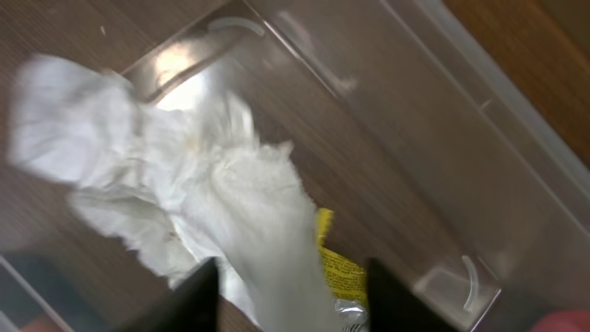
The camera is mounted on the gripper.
whats the distance to the white tissue near (x=187, y=189) from the gripper fingers
I need it in cm. Round it. Use a full sentence.
=> From the end effector fingertips to the white tissue near (x=187, y=189) it is 10 cm.
